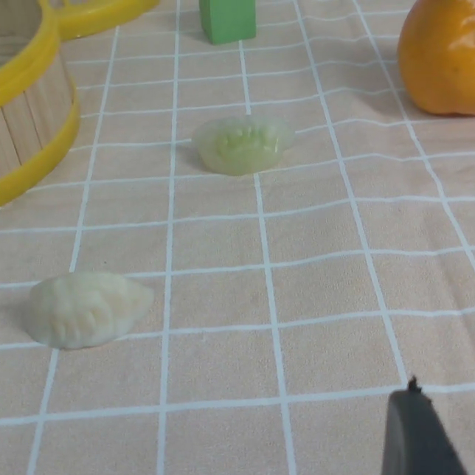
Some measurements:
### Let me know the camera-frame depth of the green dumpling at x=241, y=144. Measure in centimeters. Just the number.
37.3

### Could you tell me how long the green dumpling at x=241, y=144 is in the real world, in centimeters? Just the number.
5.8

